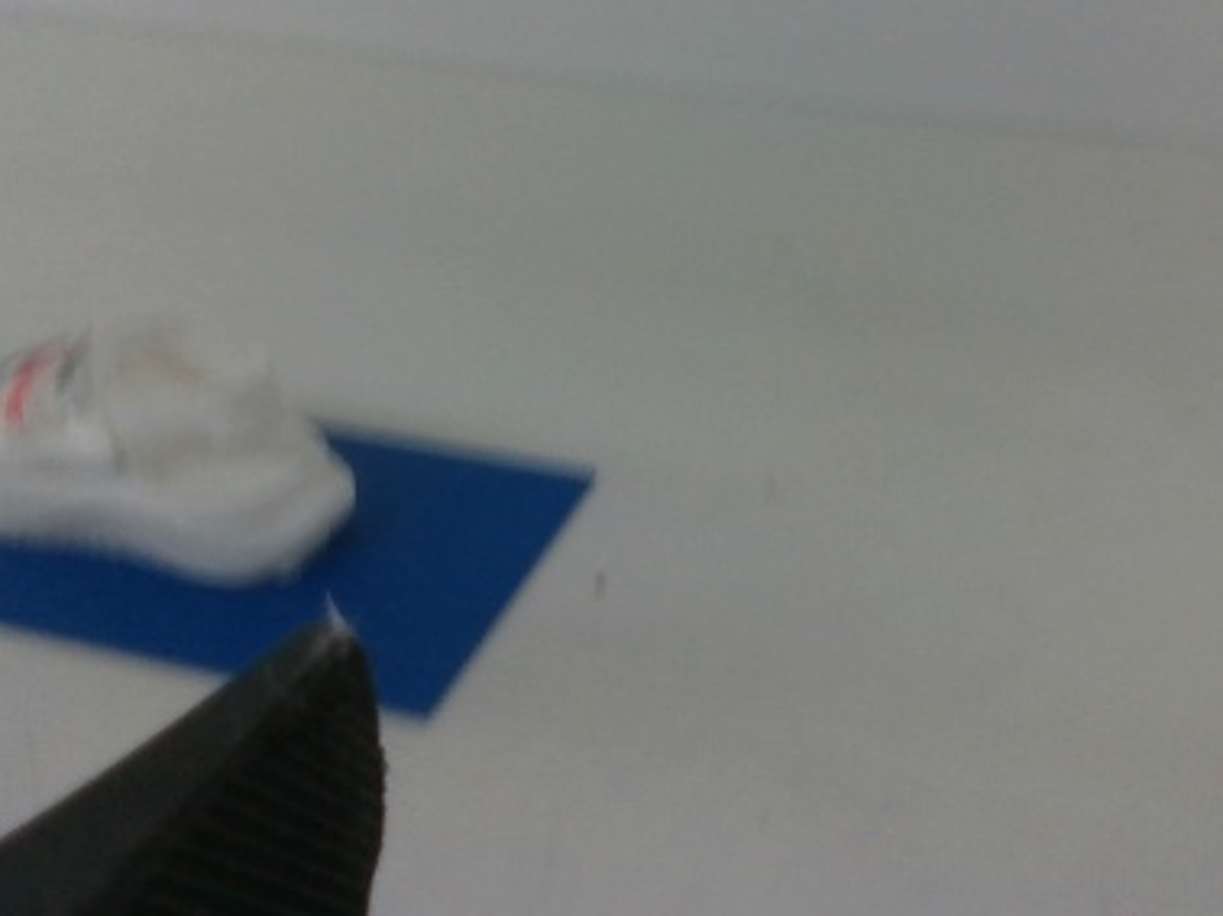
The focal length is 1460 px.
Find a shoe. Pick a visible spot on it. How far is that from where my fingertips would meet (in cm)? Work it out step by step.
Where the fingertips would meet: at (829, 720), depth ≈ 11.9 cm
Shoe: at (137, 445), depth ≈ 37.1 cm
Ahead = object depth - fingertip depth = 37.1 - 11.9 = 25.2 cm
Right of the fingertips ≈ -16.1 cm
Down from the fingertips ≈ -0.3 cm
Distance = √(ahead² + right² + down²) = √(25.2² + (-16.1)² + (-0.3)²) = 29.9 cm
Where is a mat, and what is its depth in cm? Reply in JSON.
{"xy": [473, 529], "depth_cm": 39.4}
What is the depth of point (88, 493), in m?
0.370
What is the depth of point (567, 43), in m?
0.687
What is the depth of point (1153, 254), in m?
0.534
